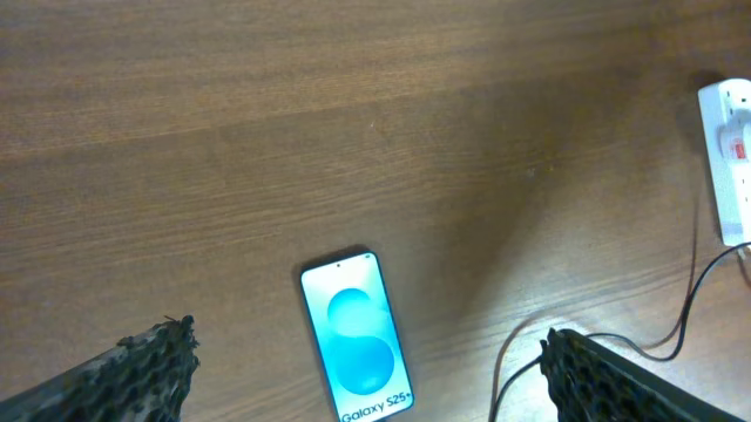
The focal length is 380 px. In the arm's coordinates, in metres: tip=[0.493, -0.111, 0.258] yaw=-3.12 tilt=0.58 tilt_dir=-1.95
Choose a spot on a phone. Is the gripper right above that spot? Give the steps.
Phone: at (343, 283)
Going straight down, the gripper lands at: (303, 266)
Gap right in the image ≈ 0.036 m
Gap up in the image ≈ -0.015 m
Image right, in the arm's axes = (cos(yaw), sin(yaw)) = (cos(-3.12), sin(-3.12)) = (-1.000, -0.022)
Image up, in the arm's axes = (-sin(yaw), cos(yaw)) = (0.022, -1.000)
Move = gap right × image right + gap up × image up = 0.036 × (-1.000, -0.022) + (-0.015) × (0.022, -1.000) = (-0.036, 0.014) m
Goal = tip + move = (0.493, -0.111) + (-0.036, 0.014) = (0.457, -0.097) m
Distance to move = √((-0.036)² + 0.014²) = 0.039 m
Lined up (within 0.02 m)? 0.039 ≥ 0.02, so no
